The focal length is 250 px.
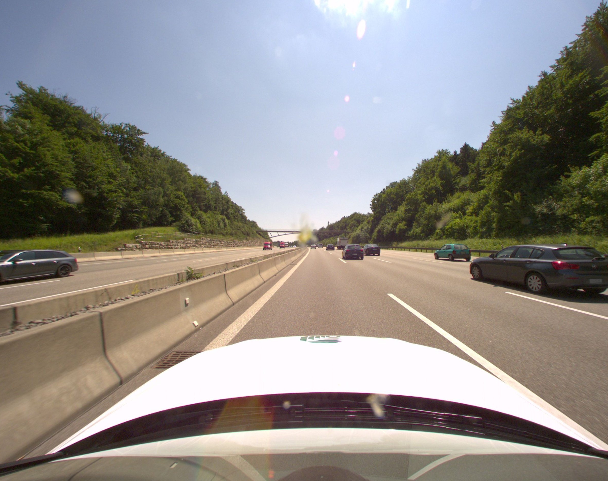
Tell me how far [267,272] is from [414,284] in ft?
19.9

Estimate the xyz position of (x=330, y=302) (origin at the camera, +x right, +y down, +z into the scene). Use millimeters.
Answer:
(723, 1587, 6422)

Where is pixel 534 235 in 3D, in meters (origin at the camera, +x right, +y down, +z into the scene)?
(25.06, -0.50, 25.56)

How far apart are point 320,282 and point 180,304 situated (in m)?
6.12

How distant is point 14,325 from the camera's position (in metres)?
3.25

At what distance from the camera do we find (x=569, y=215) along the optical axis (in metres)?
22.8

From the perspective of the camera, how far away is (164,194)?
65.5 metres

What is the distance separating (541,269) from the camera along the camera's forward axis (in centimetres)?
666

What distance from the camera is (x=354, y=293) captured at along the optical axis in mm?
7475

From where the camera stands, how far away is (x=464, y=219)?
40.6 meters

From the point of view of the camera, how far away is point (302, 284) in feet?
30.8

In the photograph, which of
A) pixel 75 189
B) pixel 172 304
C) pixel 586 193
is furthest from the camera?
pixel 75 189

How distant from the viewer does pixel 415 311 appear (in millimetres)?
5322

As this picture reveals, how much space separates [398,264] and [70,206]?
40638mm

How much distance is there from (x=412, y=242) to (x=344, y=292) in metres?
52.5

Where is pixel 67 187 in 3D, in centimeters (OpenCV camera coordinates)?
(-2985, -657, 3315)

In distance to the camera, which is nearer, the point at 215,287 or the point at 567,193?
the point at 215,287

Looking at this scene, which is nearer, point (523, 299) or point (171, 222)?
point (523, 299)

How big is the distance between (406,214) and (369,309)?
234 ft

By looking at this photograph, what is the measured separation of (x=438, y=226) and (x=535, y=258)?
48.7 m

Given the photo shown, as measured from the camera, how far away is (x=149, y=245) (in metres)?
40.7

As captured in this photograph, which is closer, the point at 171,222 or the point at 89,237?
the point at 89,237

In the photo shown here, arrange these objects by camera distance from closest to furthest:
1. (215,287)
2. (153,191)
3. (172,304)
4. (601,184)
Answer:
(172,304), (215,287), (601,184), (153,191)
